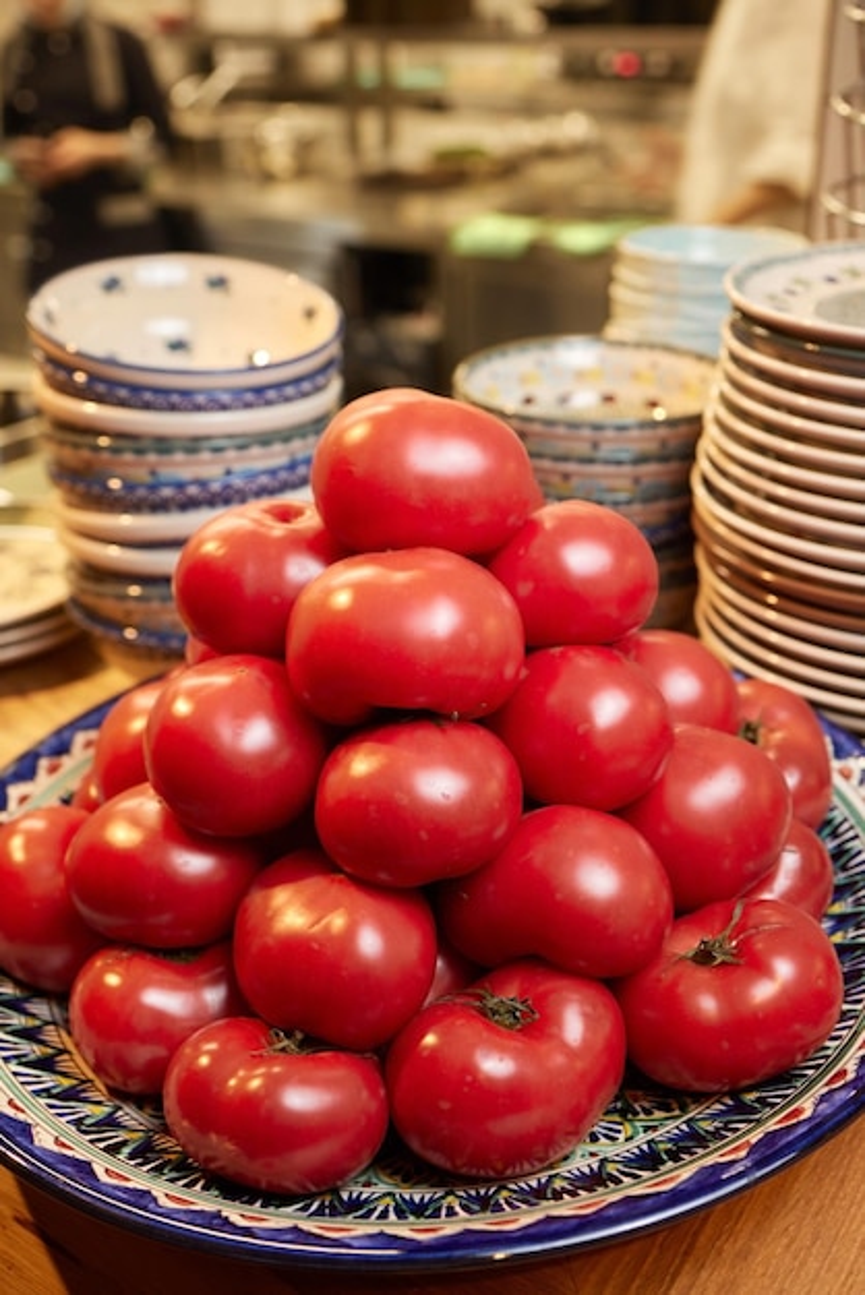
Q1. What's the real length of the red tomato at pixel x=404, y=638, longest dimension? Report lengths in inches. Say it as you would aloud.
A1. Three inches.

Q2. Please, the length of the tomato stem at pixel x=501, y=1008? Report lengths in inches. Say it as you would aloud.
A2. One inch.

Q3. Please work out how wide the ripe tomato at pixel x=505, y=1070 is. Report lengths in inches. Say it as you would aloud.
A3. Three inches.

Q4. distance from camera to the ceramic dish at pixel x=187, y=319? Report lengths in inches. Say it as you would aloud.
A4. Forty-four inches.

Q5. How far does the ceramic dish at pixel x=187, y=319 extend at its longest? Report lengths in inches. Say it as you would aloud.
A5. Seven inches.

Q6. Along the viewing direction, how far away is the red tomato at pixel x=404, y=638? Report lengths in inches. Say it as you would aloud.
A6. Twenty-seven inches.

